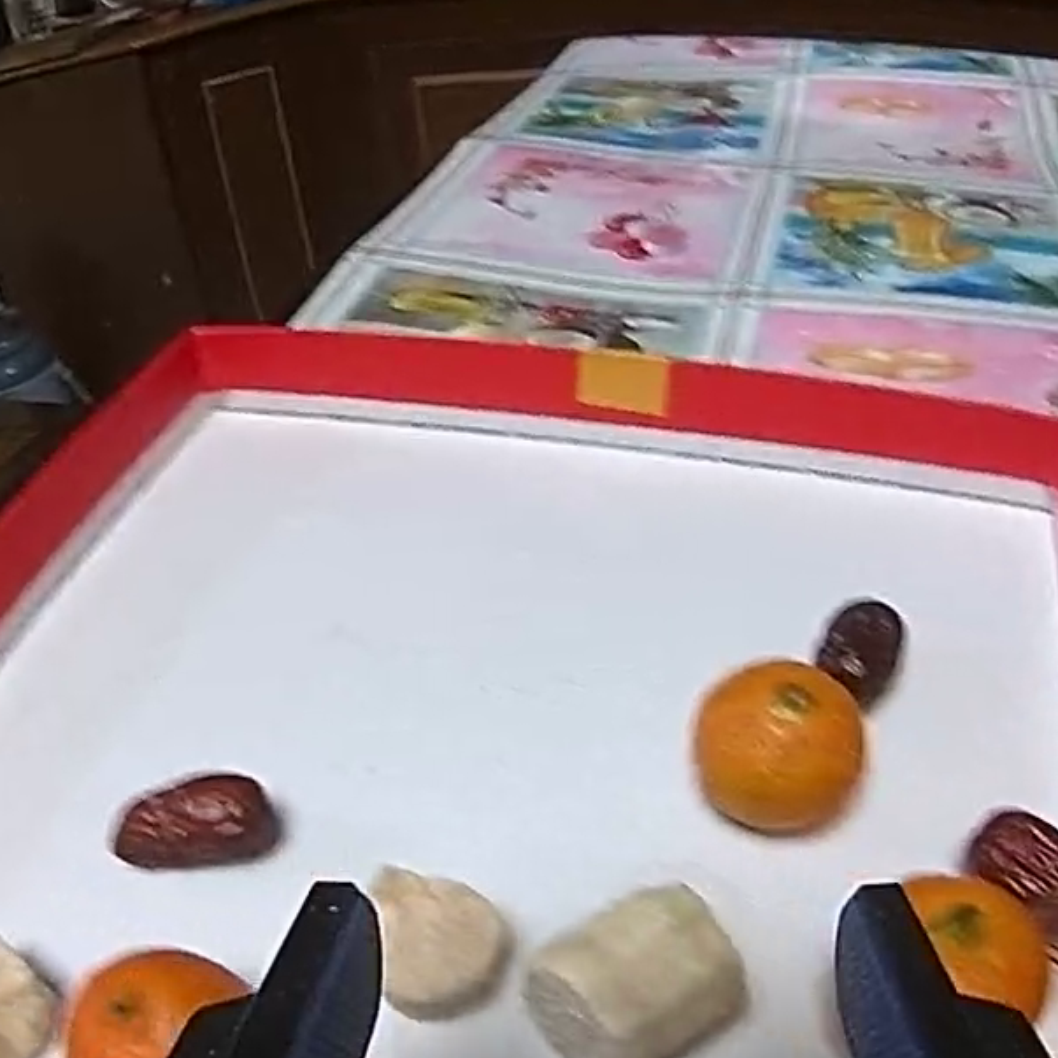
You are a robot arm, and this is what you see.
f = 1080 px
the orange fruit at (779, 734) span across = 3 centimeters
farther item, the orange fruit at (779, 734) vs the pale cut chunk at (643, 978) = the orange fruit
